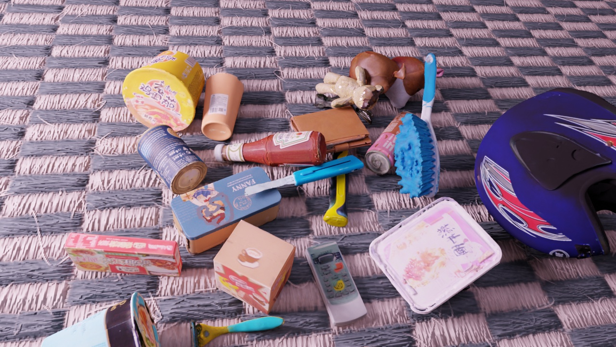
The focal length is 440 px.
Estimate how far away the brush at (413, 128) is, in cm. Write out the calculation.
Edges: (428, 53), (428, 197)
Actual span across the view ≈ 27.8 cm
Apparent span = 197 − 53 = 144 px
Distance = focal length × actual span ÷ apparent span = 440 × 27.8 ÷ 144 = 84.9 cm
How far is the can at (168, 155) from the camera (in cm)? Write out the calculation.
Edges: (145, 131), (197, 186)
Actual span across the view ≈ 13.2 cm
Apparent span = √((197 − 145)² + (186 − 131)²) = 76 px
Distance = focal length × actual span ÷ apparent span = 440 × 13.2 ÷ 76 = 76.4 cm
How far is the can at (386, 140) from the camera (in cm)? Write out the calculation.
Edges: (407, 111), (365, 163)
Actual span across the view ≈ 13.3 cm
Apparent span = √((407 − 365)² + (163 − 111)²) = 67 px
Distance = focal length × actual span ÷ apparent span = 440 × 13.3 ÷ 67 = 87.3 cm
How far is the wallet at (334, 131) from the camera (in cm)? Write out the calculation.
Edges: (292, 130), (359, 117)
Actual span across the view ≈ 13.1 cm
Apparent span = √((359 − 292)² + (130 − 117)²) = 68 px
Distance = focal length × actual span ÷ apparent span = 440 × 13.1 ÷ 68 = 84.8 cm
